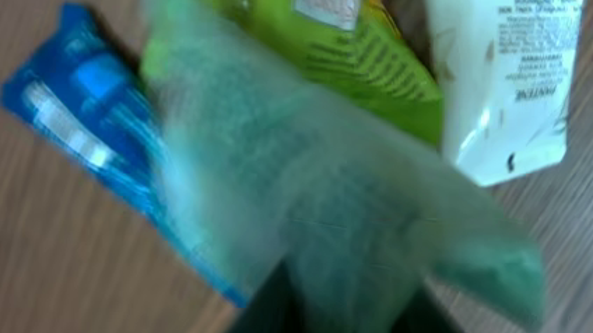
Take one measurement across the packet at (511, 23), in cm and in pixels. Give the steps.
Real size ≈ 6.0 cm
Edge pixels: (428, 23), (579, 23)
Apparent size = 579 - 428 = 151 px
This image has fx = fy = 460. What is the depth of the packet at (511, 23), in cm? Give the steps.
Depth = focal length * real size / apparent size = 460 * 6.0 / 151 = 18.3 cm
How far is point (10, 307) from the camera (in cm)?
25.4
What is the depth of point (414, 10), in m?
0.207
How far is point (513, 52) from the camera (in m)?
0.179
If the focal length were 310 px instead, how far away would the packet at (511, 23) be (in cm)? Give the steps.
Depth = focal length * real size / apparent size = 310 * 6.0 / 151 = 12.3 cm
